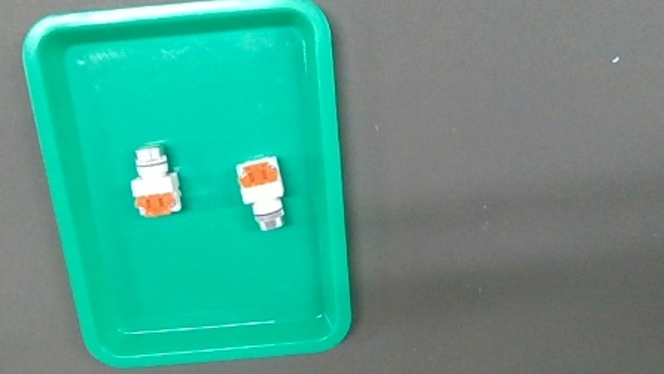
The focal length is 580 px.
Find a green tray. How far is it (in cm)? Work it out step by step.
Location: (224, 82)
Edges: (173, 5), (205, 362)
Apparent size = √((205 - 173)² + (362 - 5)²) = 358 px
Physical size ≈ 33.1 cm
Distance from the camera = focal length · physical size / apparent size = 580 · 33.1 / 358 = 53.6 cm
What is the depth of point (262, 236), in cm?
56.6
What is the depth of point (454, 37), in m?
0.518
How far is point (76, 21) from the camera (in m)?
0.487
